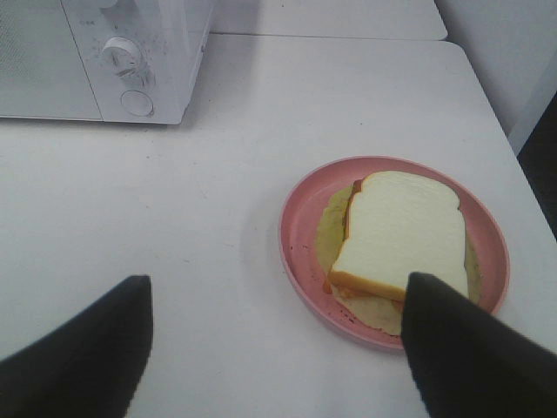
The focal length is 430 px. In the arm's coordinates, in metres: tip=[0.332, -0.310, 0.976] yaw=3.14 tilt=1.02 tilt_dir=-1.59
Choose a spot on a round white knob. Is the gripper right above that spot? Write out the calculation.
Round white knob: pixel (120, 52)
Going straight down, the gripper lands: below the image
Error right in the image ≈ -0.146 m
Error up in the image ≈ 0.325 m
Image right, in the arm's axes = (cos(yaw), sin(yaw)) = (cos(3.14), sin(3.14)) = (-1.000, 0.002)
Image up, in the arm's axes = (-sin(yaw), cos(yaw)) = (-0.002, -1.000)
Move = error right × image right + error up × image up = -0.146 × (-1.000, 0.002) + 0.325 × (-0.002, -1.000) = (0.145, -0.325) m
Goal = tip + move = (0.332, -0.310) + (0.145, -0.325) = (0.477, -0.635) m
Distance to move = √(0.145² + (-0.325)²) = 0.356 m
Lined up (within 0.02 m)? 0.356 ≥ 0.02, so no
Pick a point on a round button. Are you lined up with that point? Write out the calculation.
Round button: pixel (136, 102)
Going straight down, the gripper lands: below the image
Error right in the image ≈ -0.149 m
Error up in the image ≈ 0.336 m
Image right, in the arm's axes = (cos(yaw), sin(yaw)) = (cos(3.14), sin(3.14)) = (-1.000, 0.002)
Image up, in the arm's axes = (-sin(yaw), cos(yaw)) = (-0.002, -1.000)
Move = error right × image right + error up × image up = -0.149 × (-1.000, 0.002) + 0.336 × (-0.002, -1.000) = (0.148, -0.336) m
Goal = tip + move = (0.332, -0.310) + (0.148, -0.336) = (0.480, -0.646) m
Distance to move = √(0.148² + (-0.336)²) = 0.367 m
Lined up (within 0.02 m)? 0.367 ≥ 0.02, so no
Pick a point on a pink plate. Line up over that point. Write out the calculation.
Pink plate: pixel (306, 202)
Going straight down, the gripper lands: below the image
Error right in the image ≈ 0.041 m
Error up in the image ≈ 0.210 m
Image right, in the arm's axes = (cos(yaw), sin(yaw)) = (cos(3.14), sin(3.14)) = (-1.000, 0.002)
Image up, in the arm's axes = (-sin(yaw), cos(yaw)) = (-0.002, -1.000)
Move = error right × image right + error up × image up = 0.041 × (-1.000, 0.002) + 0.210 × (-0.002, -1.000) = (-0.041, -0.210) m
Goal = tip + move = (0.332, -0.310) + (-0.041, -0.210) = (0.291, -0.520) m
Distance to move = √((-0.041)² + (-0.210)²) = 0.214 m
Lined up before moving (within 0.02 m)? 0.214 ≥ 0.02, so no
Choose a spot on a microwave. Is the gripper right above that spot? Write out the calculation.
Microwave: pixel (83, 60)
Going straight down, the gripper lands: below the image
Error right in the image ≈ -0.193 m
Error up in the image ≈ 0.343 m
Image right, in the arm's axes = (cos(yaw), sin(yaw)) = (cos(3.14), sin(3.14)) = (-1.000, 0.002)
Image up, in the arm's axes = (-sin(yaw), cos(yaw)) = (-0.002, -1.000)
Move = error right × image right + error up × image up = -0.193 × (-1.000, 0.002) + 0.343 × (-0.002, -1.000) = (0.192, -0.343) m
Goal = tip + move = (0.332, -0.310) + (0.192, -0.343) = (0.524, -0.653) m
Distance to move = √(0.192² + (-0.343)²) = 0.393 m
Lined up (within 0.02 m)? 0.393 ≥ 0.02, so no
